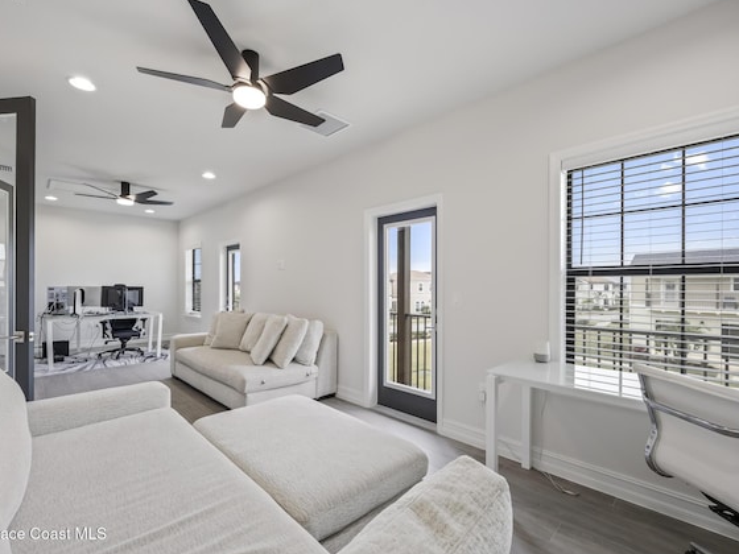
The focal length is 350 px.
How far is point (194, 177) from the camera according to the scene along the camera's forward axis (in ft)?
15.3

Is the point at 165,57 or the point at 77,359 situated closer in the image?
the point at 165,57

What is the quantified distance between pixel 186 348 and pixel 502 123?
428 centimetres

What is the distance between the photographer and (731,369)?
1.92m

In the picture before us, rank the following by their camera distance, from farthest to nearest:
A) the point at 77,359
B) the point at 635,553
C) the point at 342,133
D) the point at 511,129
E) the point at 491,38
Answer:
the point at 77,359 → the point at 342,133 → the point at 511,129 → the point at 491,38 → the point at 635,553

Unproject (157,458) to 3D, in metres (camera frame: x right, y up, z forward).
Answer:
(-0.89, -0.76, 1.43)

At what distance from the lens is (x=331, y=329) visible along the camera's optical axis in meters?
4.07

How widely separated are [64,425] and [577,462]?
2.98m

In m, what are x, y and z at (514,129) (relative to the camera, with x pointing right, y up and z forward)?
(1.04, 1.07, 2.65)

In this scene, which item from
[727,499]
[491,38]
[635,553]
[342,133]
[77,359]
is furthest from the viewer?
[77,359]

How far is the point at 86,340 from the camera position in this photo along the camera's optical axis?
641cm

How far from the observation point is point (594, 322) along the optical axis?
92.8 inches

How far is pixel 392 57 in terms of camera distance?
2.27 meters

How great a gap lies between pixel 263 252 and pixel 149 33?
3.35m

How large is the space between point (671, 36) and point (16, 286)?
4054 millimetres

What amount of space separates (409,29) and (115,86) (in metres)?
2.13

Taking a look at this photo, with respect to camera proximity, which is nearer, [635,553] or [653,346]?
[635,553]

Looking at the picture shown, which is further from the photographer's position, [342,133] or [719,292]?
[342,133]

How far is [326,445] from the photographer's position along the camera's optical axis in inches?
66.1

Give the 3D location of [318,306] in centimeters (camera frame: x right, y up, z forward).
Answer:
(-62, -36, 421)

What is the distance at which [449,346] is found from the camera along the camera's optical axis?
9.88 feet

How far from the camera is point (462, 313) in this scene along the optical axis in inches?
115

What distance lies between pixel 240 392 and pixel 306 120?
7.92 feet
